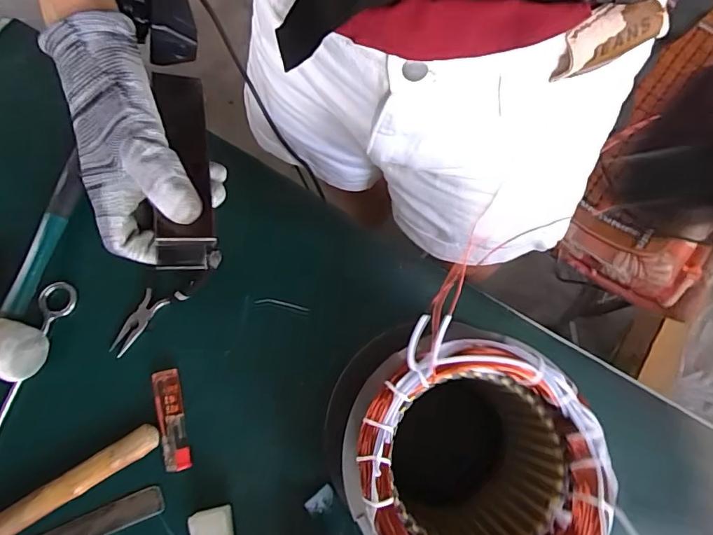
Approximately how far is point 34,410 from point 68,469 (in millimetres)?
62

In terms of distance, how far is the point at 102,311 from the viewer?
0.444 meters

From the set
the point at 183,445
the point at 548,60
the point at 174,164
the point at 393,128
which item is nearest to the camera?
the point at 174,164

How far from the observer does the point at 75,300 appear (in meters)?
0.443

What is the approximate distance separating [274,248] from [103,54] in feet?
0.741

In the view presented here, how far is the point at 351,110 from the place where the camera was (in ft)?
1.319

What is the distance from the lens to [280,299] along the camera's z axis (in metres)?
0.452

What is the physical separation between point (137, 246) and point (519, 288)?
108.7 cm

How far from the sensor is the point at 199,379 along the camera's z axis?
0.434 m

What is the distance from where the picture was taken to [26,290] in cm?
42.0

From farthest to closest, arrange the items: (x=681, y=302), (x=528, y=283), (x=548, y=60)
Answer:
(x=528, y=283) > (x=681, y=302) > (x=548, y=60)

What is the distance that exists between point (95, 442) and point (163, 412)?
58mm

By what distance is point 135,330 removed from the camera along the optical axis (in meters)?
0.437

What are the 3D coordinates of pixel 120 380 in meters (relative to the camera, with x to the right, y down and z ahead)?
(-0.210, 0.101, 0.423)

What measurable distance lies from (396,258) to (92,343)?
0.967 feet

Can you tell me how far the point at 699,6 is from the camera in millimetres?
302

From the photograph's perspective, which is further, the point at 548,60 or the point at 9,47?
the point at 9,47

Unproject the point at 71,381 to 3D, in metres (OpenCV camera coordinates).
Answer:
(-0.253, 0.102, 0.423)

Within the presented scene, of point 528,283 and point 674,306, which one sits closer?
point 674,306

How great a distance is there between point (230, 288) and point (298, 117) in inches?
7.55

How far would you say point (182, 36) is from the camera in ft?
1.002

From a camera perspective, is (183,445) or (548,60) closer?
(548,60)

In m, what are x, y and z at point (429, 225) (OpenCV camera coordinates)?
(0.083, -0.048, 0.540)
